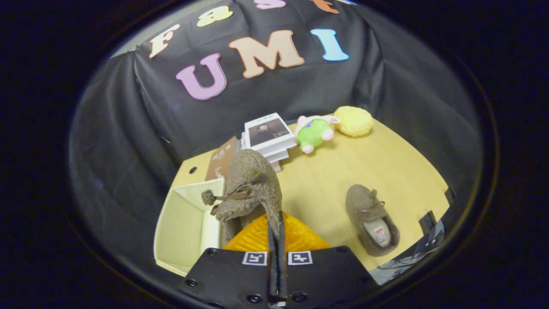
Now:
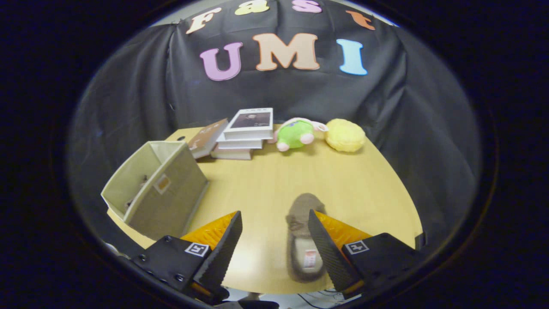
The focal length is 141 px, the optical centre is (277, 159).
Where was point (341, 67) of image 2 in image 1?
[324, 56]
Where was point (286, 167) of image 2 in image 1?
[318, 166]
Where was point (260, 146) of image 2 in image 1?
[287, 155]
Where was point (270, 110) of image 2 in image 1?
[276, 115]
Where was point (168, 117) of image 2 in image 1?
[167, 152]
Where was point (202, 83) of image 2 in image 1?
[189, 106]
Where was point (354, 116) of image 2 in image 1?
[351, 99]
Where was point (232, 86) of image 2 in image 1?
[222, 101]
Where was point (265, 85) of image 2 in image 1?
[256, 91]
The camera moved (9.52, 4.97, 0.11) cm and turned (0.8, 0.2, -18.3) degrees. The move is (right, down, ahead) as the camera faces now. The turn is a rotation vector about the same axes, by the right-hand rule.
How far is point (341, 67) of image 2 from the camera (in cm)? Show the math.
Match in image 1: (324, 56)
Lens distortion: too large to triangulate
Depth ≈ 57.1 cm
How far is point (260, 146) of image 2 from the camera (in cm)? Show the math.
Match in image 1: (287, 155)
Lens distortion: small
With the camera's turn undone = (287, 155) rotated by (-0.8, -0.2, 18.3) degrees = (287, 160)
Parallax in x = 287 − 260 = 27 px
Pixels from centre = 287 − 277 = 10 px
Depth = (focal length × move right − pixels from centre × move ahead) ÷ parallax = (141 × 9.52 − 10 × 0.11) ÷ 27 = (1342.32 − 1.1) ÷ 27 = 1341.22 ÷ 27 = 49.7 cm
